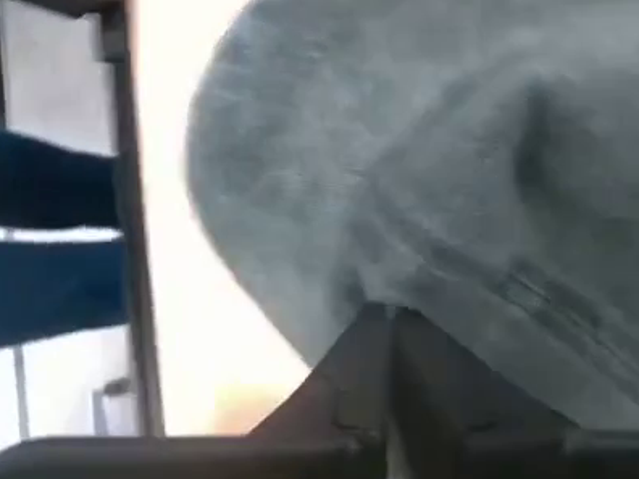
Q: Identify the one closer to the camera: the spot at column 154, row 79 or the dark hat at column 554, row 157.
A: That's the dark hat at column 554, row 157.
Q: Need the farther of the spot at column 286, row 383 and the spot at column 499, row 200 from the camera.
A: The spot at column 286, row 383 is further away.
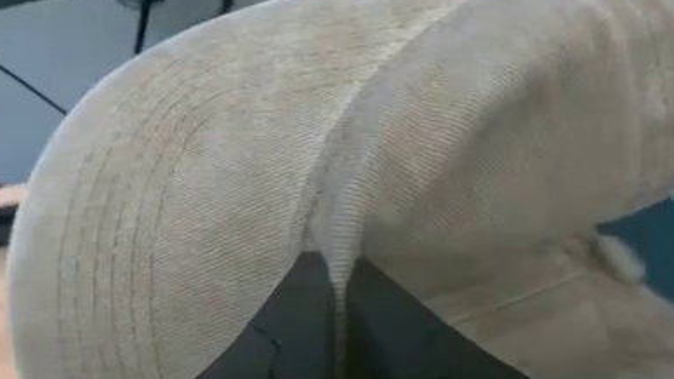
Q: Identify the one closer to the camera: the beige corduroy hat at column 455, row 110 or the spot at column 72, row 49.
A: That's the beige corduroy hat at column 455, row 110.
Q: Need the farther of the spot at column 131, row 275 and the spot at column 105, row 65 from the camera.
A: The spot at column 105, row 65 is further away.
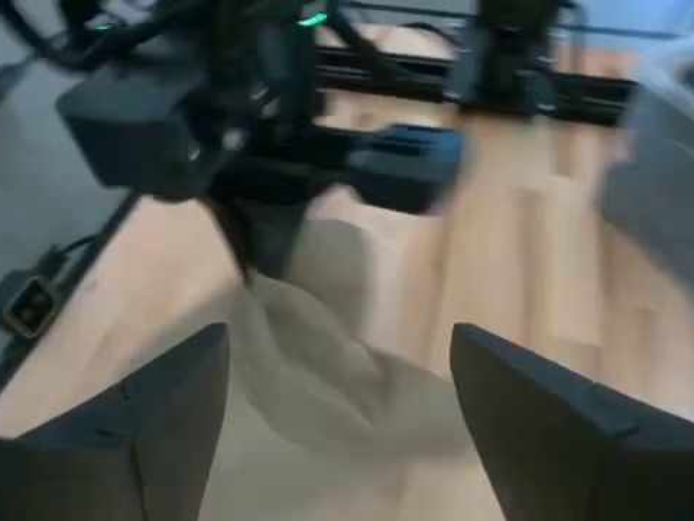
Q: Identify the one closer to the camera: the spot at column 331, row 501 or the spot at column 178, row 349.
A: That's the spot at column 178, row 349.
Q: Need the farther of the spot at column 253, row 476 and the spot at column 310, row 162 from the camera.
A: The spot at column 253, row 476 is further away.
